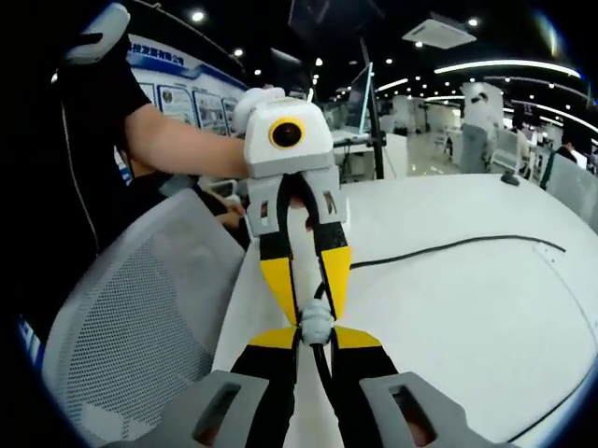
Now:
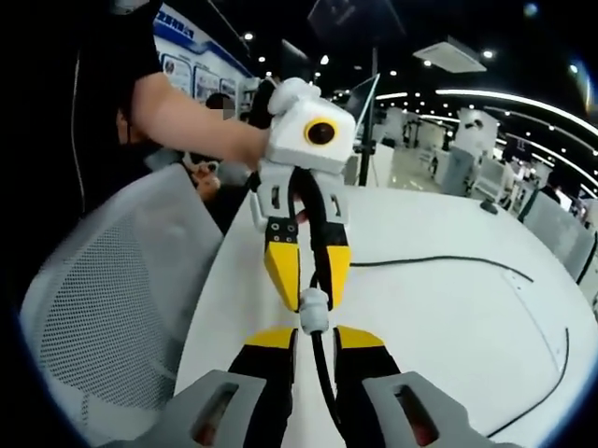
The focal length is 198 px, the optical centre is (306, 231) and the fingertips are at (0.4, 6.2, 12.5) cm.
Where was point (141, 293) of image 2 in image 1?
[170, 315]
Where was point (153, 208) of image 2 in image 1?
[173, 234]
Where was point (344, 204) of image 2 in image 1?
[340, 201]
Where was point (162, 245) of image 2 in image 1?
[188, 267]
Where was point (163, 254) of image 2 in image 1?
[190, 275]
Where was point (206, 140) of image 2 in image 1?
[203, 161]
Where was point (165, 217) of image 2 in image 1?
[186, 240]
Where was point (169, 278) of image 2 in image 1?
[198, 297]
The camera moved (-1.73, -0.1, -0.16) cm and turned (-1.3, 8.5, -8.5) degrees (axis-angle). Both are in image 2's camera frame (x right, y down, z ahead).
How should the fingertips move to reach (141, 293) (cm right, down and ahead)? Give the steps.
Same point in image 1: (170, 315)
Lens distortion: too large to triangulate
Depth by eye ≈ 16.9 cm
Right of the camera ≈ -20.0 cm
Down from the camera ≈ 7.5 cm
From the fingertips = (right, down, depth) − fingertips = (-20.0, 7.5, 16.9) − (0.4, 6.2, 12.5) = (-20.4, 1.3, 4.4) cm
Between the fingers? no
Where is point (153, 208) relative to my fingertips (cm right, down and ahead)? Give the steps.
Same point in image 1: (173, 234)
Lens distortion: too large to triangulate
Depth by eye ≈ 22.6 cm
Right of the camera ≈ -22.4 cm
Down from the camera ≈ -3.4 cm
From the fingertips = (right, down, depth) − fingertips = (-22.4, -3.4, 22.6) − (0.4, 6.2, 12.5) = (-22.8, -9.6, 10.1) cm
Between the fingers? no
